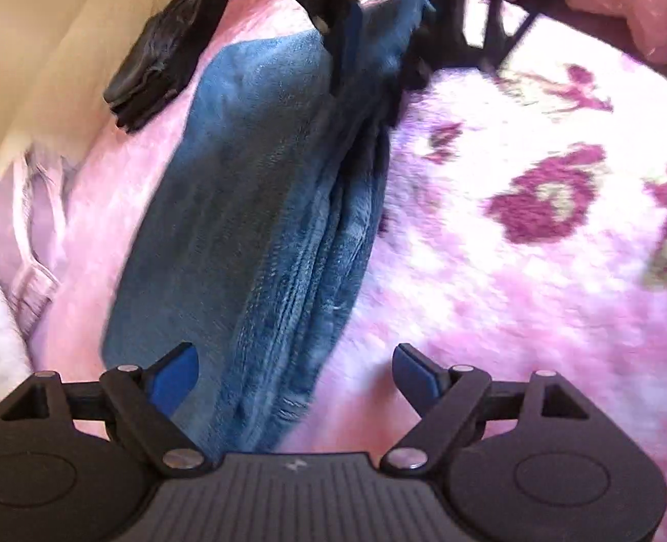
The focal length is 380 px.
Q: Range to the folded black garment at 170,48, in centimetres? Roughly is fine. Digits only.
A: 49
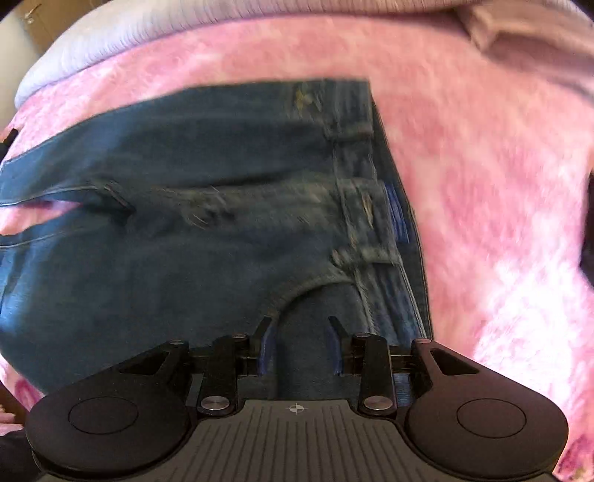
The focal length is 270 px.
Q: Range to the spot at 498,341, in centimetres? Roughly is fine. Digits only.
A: 19
